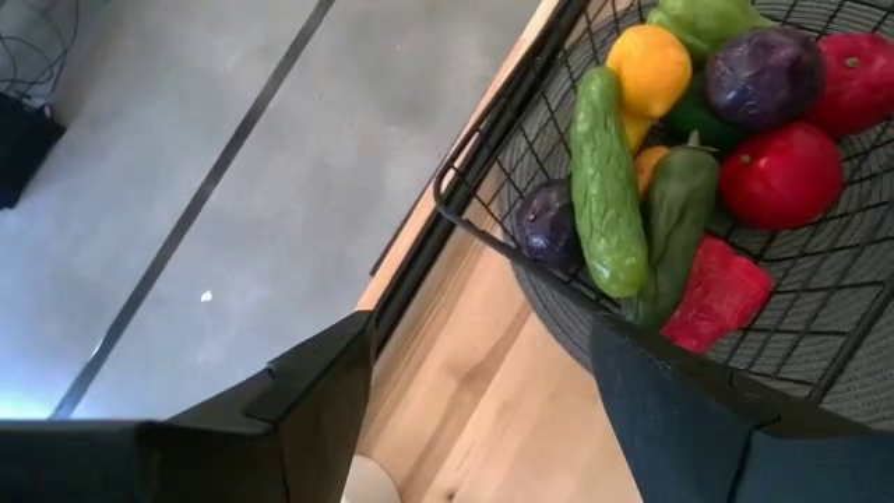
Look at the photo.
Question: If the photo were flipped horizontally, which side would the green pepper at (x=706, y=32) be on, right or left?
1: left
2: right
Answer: 1

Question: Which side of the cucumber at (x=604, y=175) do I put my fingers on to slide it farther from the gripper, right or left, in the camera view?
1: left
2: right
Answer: 1

